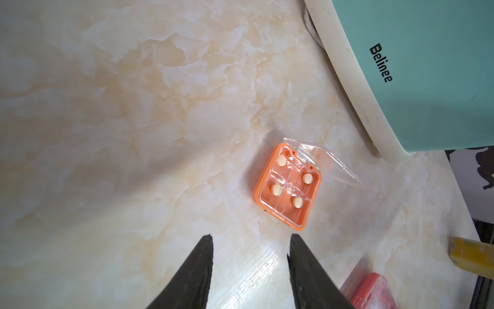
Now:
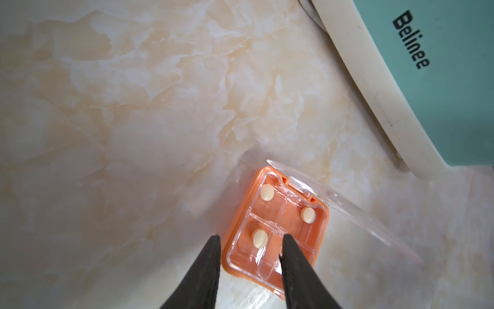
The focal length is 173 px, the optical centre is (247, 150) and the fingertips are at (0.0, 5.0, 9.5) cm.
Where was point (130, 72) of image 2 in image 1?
[196, 75]
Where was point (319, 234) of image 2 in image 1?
[315, 190]
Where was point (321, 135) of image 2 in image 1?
[318, 125]
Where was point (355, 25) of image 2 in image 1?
[345, 48]
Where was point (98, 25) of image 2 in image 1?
[177, 42]
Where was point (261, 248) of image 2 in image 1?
[277, 196]
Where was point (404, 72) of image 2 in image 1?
[377, 84]
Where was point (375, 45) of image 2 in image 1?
[358, 64]
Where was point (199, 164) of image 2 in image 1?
[238, 139]
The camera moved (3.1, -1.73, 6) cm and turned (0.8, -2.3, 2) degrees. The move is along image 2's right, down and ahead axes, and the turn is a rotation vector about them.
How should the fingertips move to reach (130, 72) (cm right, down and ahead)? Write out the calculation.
In image 1: (196, 75)
Lens distortion: small
Corrected for the turn = (196, 75) rotated by (-0.8, 2.3, -2) degrees = (201, 80)
Disparity in x = 201 − 130 = 71 px
Pixels from centre = 201 − 247 = -46 px
Depth = (focal length × move right − pixels from centre × move ahead) / disparity = (173 × 3.1 − (-46) × 6) / 71 = (536.3 − (-276)) / 71 = 812.3 / 71 = 11.4 cm
Right of the camera ≈ -7.8 cm
Down from the camera ≈ -4.8 cm
From the fingertips = (right, down, depth) − fingertips = (-7.8, -4.8, 11.4) − (0.0, 5.0, 9.5) = (-7.8, -9.8, 1.9) cm
Between the fingers? no
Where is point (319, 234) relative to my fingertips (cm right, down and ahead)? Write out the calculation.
In image 1: (315, 190)
Lens distortion: small
Corrected for the turn = (315, 190) rotated by (-0.8, 2.3, -2) degrees = (325, 191)
Disparity in y = 191 − 234 = -43 px
Pixels from centre = 191 − 150 = 41 px
Depth = (focal length × move down − pixels from centre × move ahead) / disparity = (173 × (-1.73) − 41 × 6) / (-43) = (-299.29 − 246) / (-43) = -545.29 / (-43) = 12.7 cm
Right of the camera ≈ 5.3 cm
Down from the camera ≈ 5.8 cm
From the fingertips = (right, down, depth) − fingertips = (5.3, 5.8, 12.7) − (0.0, 5.0, 9.5) = (5.3, 0.8, 3.2) cm
Between the fingers? no
